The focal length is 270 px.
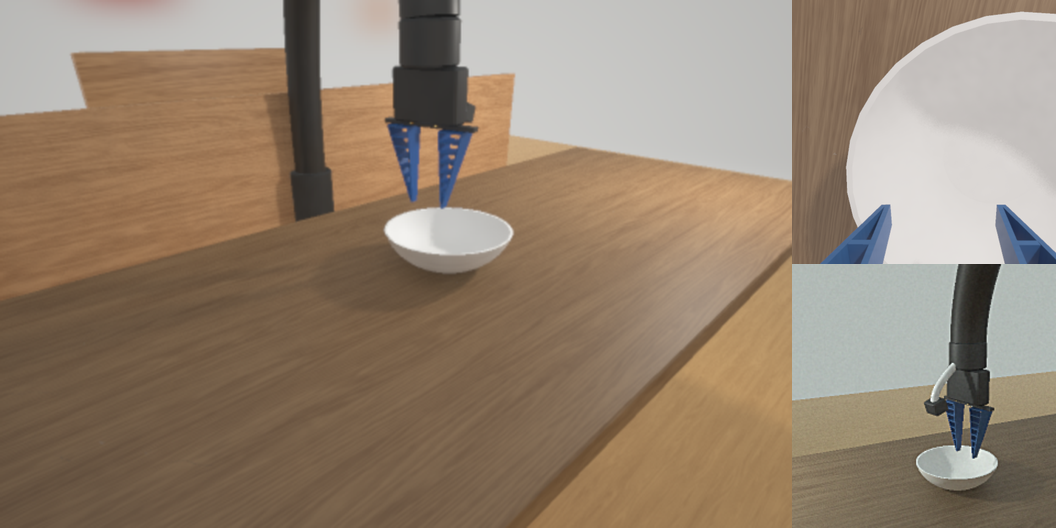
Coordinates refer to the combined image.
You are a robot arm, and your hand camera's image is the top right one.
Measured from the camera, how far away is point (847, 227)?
0.205 metres

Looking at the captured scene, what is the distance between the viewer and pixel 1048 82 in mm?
150

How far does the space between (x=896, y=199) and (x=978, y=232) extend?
63 millimetres

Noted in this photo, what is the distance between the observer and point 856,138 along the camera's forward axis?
0.433 ft

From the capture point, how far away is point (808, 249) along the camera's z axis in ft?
0.699

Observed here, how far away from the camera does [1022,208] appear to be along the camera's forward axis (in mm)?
184

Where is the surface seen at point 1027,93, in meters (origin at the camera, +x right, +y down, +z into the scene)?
(0.063, -0.023, 0.160)

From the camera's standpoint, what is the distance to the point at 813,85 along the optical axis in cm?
17.4

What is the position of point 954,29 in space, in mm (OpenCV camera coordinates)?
(13, -44, 114)

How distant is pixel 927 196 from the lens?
0.594ft

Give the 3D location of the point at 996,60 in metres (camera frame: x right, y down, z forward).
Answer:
(0.039, -0.038, 0.143)

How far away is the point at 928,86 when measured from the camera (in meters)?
0.149

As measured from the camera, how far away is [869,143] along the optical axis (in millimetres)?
144

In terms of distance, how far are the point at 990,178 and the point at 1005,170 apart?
12mm
